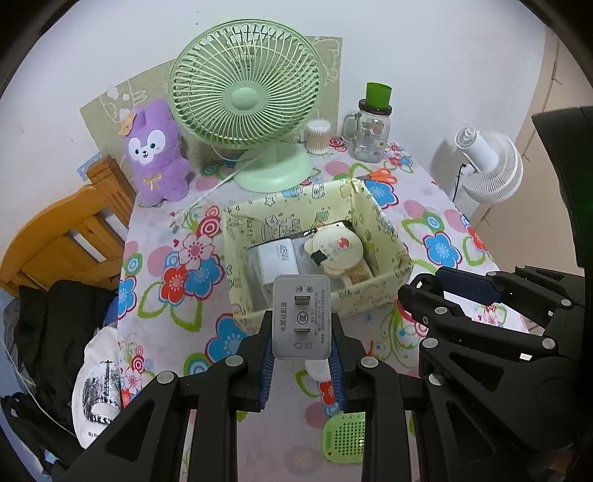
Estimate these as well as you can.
I'd like the distance from the camera to the spot at 121,221. Use mm. 470 millimeters
I'd like the distance from the camera to the spot at 192,388. Use mm. 64 millimeters
I'd like the distance from the camera to the spot at 430,357. Use mm. 71 millimeters
I'd like the distance from the camera to the spot at 315,237. Use mm. 321 millimeters
I'd like the distance from the camera to the spot at 299,246. Use mm. 353 millimeters
I'd like the distance from the camera to the spot at 438,378. Use mm. 60 millimeters
please estimate depth for the spot at 132,340
Use mm. 279 millimeters
